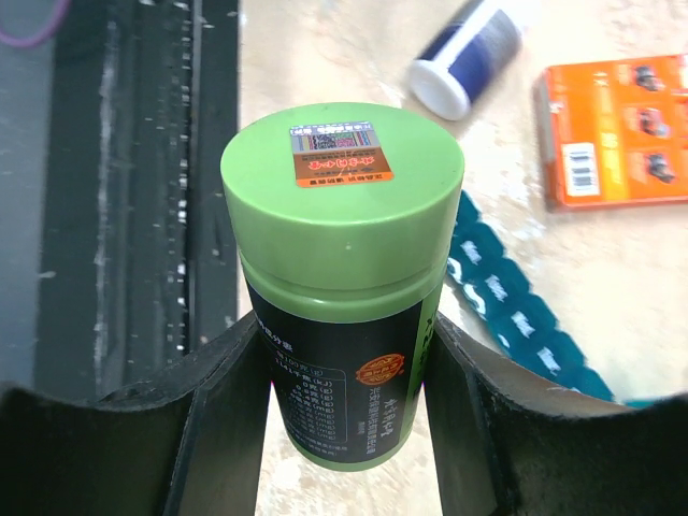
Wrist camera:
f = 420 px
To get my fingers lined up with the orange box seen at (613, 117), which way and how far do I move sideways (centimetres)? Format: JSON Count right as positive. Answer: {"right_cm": 18}
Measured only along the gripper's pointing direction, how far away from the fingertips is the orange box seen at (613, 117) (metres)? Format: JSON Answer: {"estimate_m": 0.17}
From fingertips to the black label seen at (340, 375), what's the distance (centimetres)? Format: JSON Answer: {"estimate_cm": 5}
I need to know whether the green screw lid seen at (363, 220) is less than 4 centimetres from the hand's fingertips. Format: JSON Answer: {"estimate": false}
